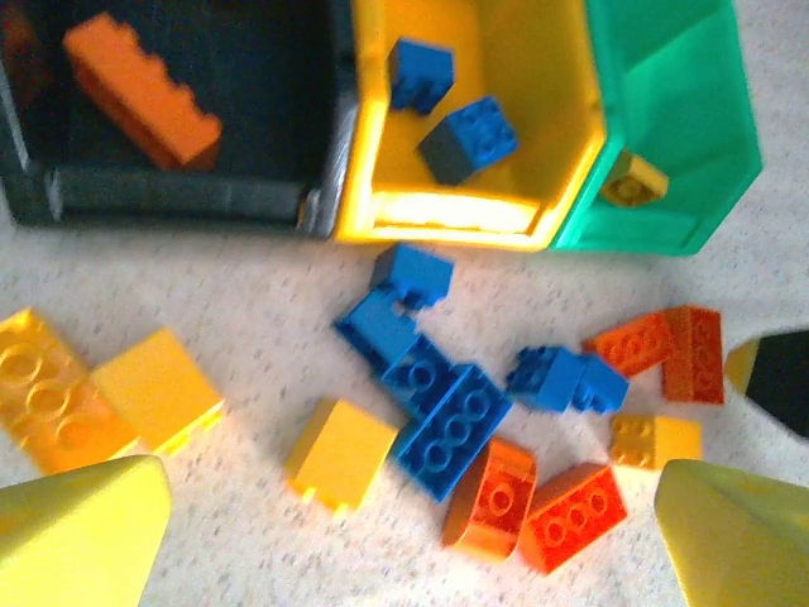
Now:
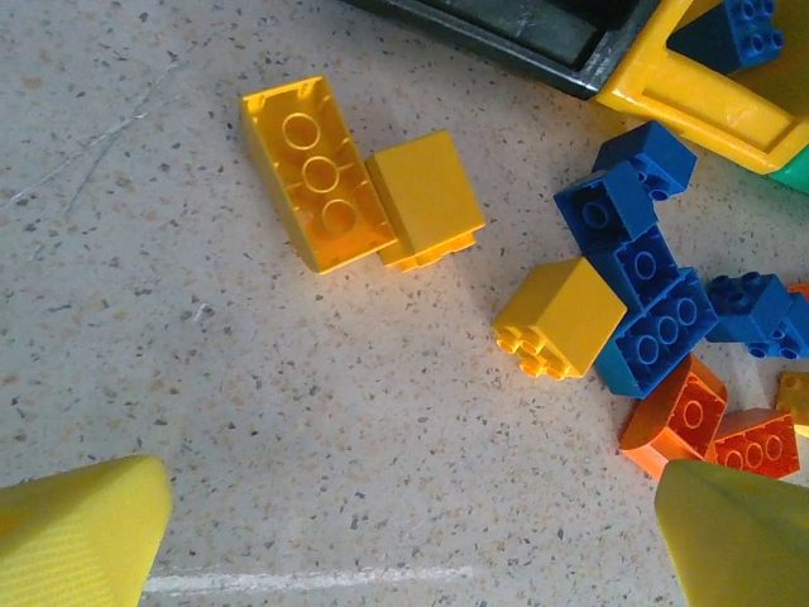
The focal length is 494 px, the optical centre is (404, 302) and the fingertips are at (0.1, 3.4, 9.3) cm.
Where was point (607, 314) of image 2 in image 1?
[375, 443]
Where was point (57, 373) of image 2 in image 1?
out of view
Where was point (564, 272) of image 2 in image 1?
[326, 414]
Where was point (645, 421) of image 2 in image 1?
[457, 516]
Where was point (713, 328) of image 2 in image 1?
[513, 409]
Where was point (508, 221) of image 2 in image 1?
[285, 362]
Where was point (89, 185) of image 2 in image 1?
out of view
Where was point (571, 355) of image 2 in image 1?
[344, 493]
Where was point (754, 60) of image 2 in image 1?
[489, 160]
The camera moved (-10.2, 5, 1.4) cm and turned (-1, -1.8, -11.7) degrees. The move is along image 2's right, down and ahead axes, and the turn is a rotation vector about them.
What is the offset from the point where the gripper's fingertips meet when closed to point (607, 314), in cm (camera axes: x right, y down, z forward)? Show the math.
Same point in image 1: (375, 443)
Lens distortion: small
With the camera's turn undone = (375, 443) rotated by (1, 1.8, 11.7) degrees = (364, 426)
Shift in x = 364 - 607 = -243 px
Pixels from centre = 364 - 404 = -40 px
Depth = (focal length × move right - pixels from centre × move ahead) / shift = (494 × (-10.2) - (-40) × 1.4) / (-243) = (-5038.8 - (-56)) / (-243) = -4982.8 / (-243) = 20.5 cm
Right of the camera = (x - centre x) × depth / focal length = (607 - 404) × 20.5 / 494 = 8.4 cm
Down from the camera = (y - centre y) × depth / focal length = (314 - 302) × 20.5 / 494 = 0.5 cm
From the fingertips = (right, down, depth) - fingertips = (8.4, 0.5, 20.5) - (0.1, 3.4, 9.3) = (8.3, -2.9, 11.2) cm
If I closed now, would that point be between the fingertips? no
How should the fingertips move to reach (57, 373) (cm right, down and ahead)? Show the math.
Same point in image 1: out of view, so can't triangulate
Depth ≈ 15.5 cm
Right of the camera = (x - centre x) × depth / focal length = (57 - 404) × 15.5 / 494 = -10.9 cm
Down from the camera = (y - centre y) × depth / focal length = (373 - 302) × 15.5 / 494 = 2.2 cm
From the fingertips = (right, down, depth) - fingertips = (-10.9, 2.2, 15.5) - (0.1, 3.4, 9.3) = (-11.0, -1.2, 6.2) cm
If I closed now, would that point be between the fingertips? no
